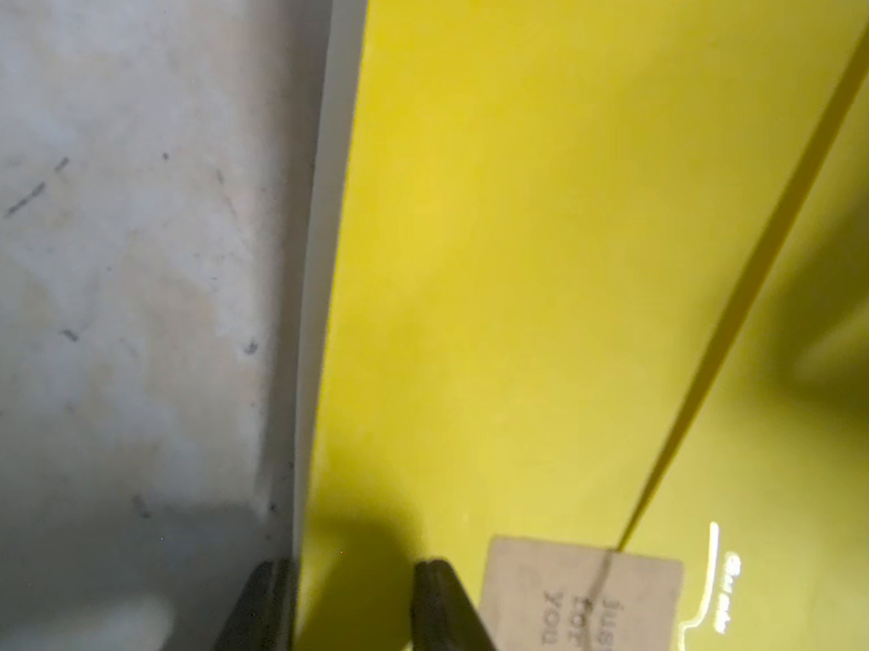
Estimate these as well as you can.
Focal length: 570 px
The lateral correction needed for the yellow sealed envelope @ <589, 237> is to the right.
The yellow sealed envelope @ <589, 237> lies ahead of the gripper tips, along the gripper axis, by twenty-five millimetres.
